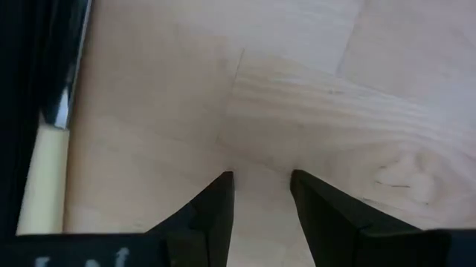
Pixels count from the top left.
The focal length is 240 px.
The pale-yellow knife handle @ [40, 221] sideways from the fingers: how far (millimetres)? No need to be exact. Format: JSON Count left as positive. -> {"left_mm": 100}
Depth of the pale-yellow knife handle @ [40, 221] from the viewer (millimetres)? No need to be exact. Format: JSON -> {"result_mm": 107}
